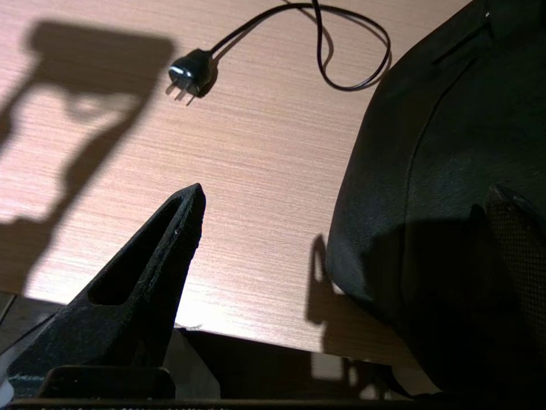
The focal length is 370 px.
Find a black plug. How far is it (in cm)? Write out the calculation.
Pixel: (190, 70)
Endpoints: (177, 88), (208, 51)
Size in the image = √((208 - 177)² + (88 - 51)²) = 48 px
Real size ≈ 4.4 cm
Distance = focal length × real size / size in the image = 370 × 4.4 / 48 = 33.9 cm
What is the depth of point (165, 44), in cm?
34.8
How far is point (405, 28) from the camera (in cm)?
38.5
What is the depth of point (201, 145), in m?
0.32
